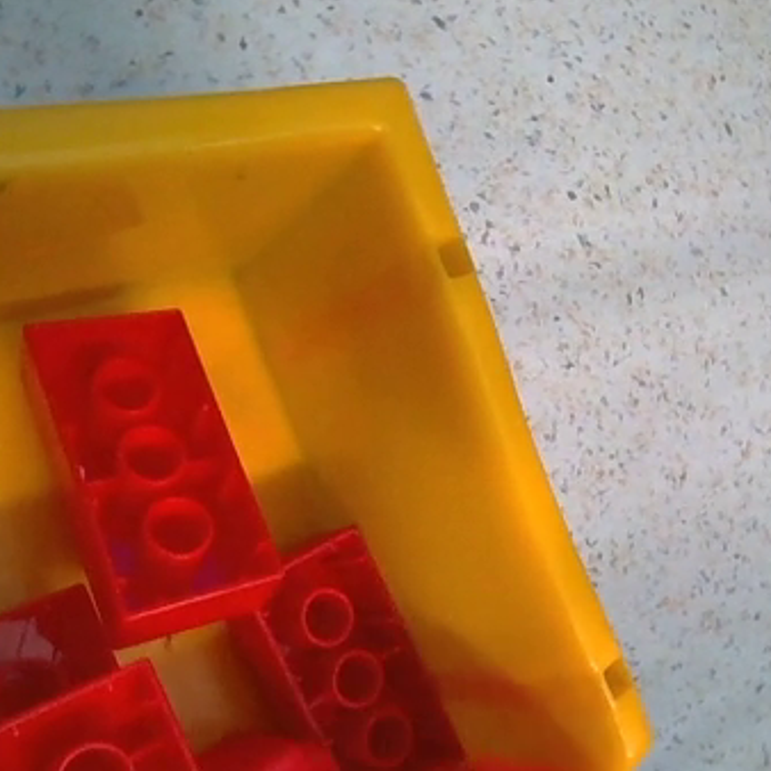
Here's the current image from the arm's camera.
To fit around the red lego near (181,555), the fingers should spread 33 millimeters.
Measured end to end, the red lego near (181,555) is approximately 65 millimeters.
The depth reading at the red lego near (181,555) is 170 millimeters.
